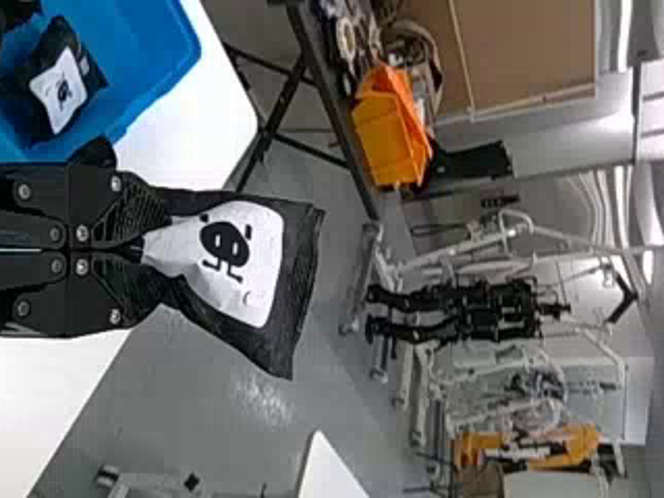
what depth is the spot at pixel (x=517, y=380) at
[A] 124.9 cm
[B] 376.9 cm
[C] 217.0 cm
B
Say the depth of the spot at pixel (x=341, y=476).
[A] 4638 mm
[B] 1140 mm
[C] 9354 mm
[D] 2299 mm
B
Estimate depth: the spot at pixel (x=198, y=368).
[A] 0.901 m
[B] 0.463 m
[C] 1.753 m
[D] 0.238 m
C
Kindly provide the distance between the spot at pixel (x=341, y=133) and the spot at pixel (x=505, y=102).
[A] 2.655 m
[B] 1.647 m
A
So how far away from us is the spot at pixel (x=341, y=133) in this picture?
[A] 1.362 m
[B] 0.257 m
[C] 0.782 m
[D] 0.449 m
A
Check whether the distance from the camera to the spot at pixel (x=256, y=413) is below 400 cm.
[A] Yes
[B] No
A
